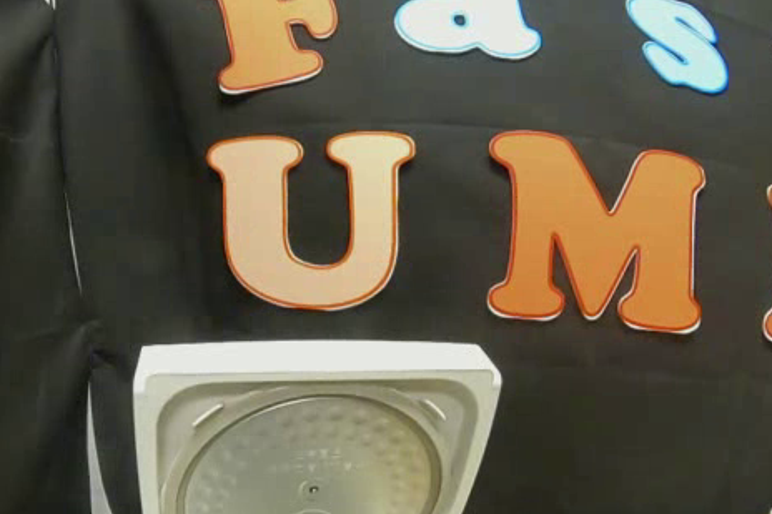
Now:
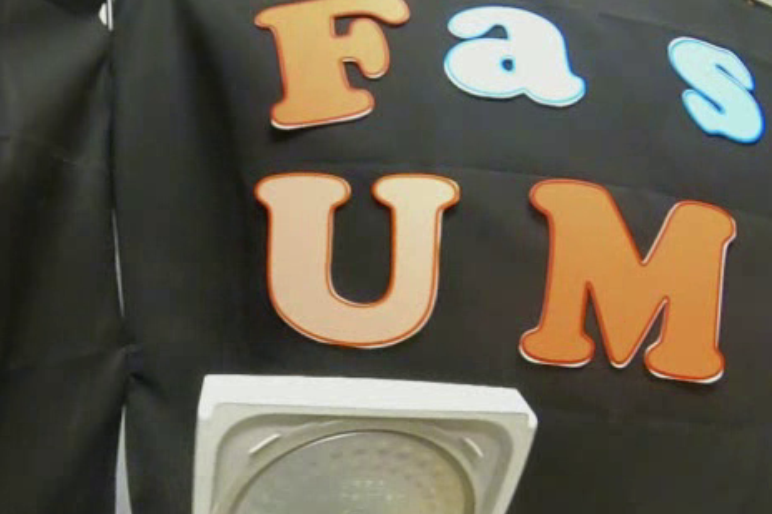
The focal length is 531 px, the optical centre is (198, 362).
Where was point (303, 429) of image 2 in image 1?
[249, 398]
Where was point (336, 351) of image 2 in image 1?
[299, 315]
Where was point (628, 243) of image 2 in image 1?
[593, 193]
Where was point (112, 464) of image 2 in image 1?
[82, 444]
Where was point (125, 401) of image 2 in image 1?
[89, 378]
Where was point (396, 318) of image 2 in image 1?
[358, 278]
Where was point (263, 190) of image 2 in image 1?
[214, 156]
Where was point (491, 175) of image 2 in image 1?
[448, 129]
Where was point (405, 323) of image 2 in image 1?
[367, 282]
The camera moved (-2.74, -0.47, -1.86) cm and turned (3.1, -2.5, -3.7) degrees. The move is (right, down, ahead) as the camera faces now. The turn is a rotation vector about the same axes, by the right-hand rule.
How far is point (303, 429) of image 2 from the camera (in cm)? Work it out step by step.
Same point in image 1: (249, 398)
Lens distortion: too large to triangulate
Estimated depth ~ 34.2 cm
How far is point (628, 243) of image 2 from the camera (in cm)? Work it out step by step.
Same point in image 1: (593, 193)
Lens distortion: too large to triangulate
Estimated depth ~ 59.1 cm
